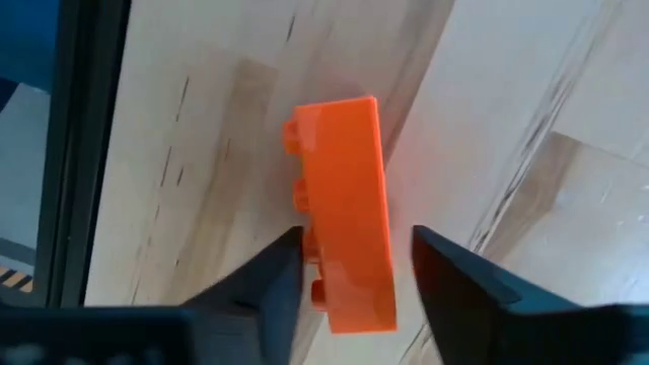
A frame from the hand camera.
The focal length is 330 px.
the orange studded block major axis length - 6.2 centimetres
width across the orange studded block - 1.9 centimetres
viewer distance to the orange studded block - 7.9 centimetres
